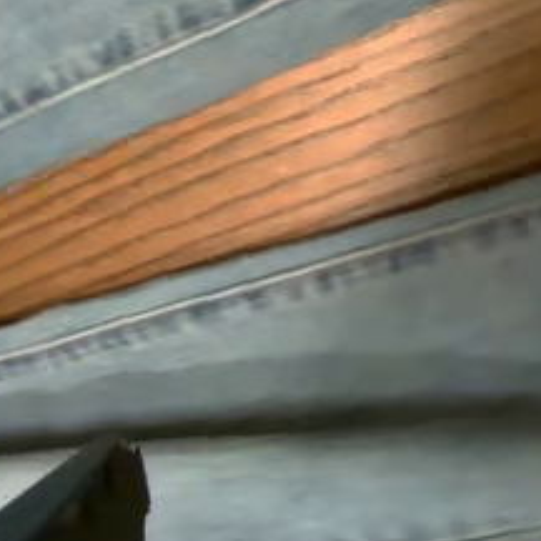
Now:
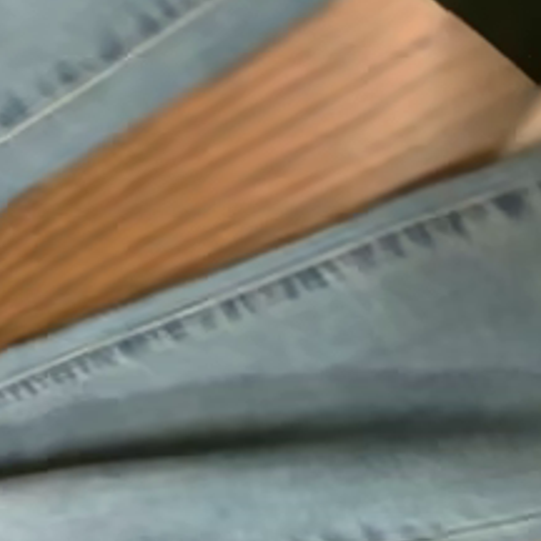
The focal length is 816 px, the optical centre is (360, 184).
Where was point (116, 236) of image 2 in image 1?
[187, 200]
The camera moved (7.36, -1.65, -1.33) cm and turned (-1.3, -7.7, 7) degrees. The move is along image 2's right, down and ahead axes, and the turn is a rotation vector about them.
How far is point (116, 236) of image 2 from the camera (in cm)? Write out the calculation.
In image 1: (187, 200)
Lens distortion: small
Corrected for the turn = (187, 200) rotated by (1.3, 7.7, -7) degrees = (301, 195)
Disparity in x = 301 - 116 = 185 px
Pixels from centre = 301 - 360 = -59 px
Depth = (focal length * move right - pixels from centre * move ahead) / disparity = (816 * 7.36 - (-59) * (-1.33)) / 185 = (6005.76 - 78.47) / 185 = 5927.29 / 185 = 32.0 cm
